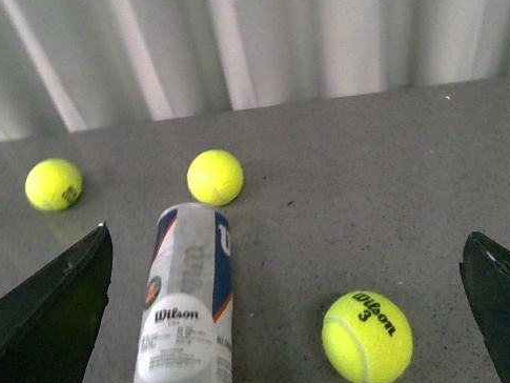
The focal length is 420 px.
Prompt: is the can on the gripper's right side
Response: nope

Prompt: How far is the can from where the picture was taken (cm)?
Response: 33.0 centimetres

